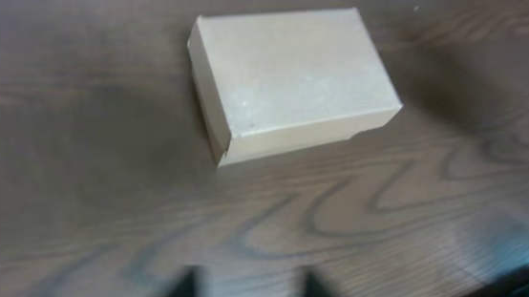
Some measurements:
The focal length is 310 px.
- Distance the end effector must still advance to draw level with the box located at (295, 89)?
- 24.0 centimetres
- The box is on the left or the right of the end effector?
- right
